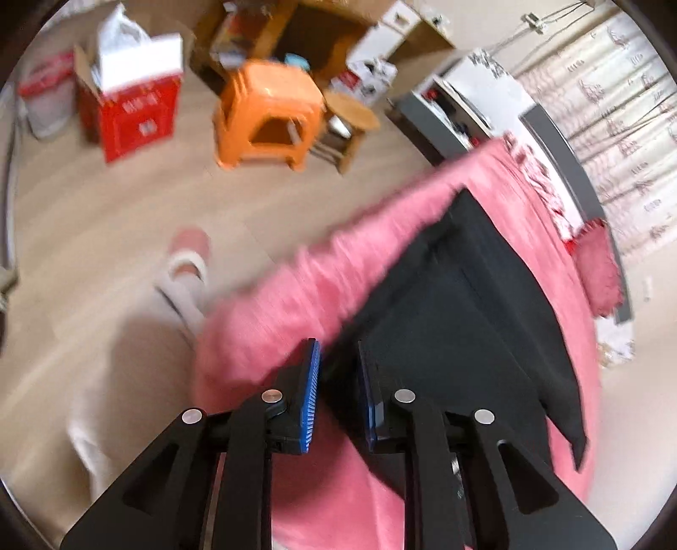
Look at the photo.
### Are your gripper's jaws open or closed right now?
The gripper's jaws are open, with a gap between them.

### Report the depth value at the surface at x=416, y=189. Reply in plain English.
Close to 330 millimeters.

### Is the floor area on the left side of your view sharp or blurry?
Blurry

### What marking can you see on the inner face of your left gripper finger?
Blue ridged stripes

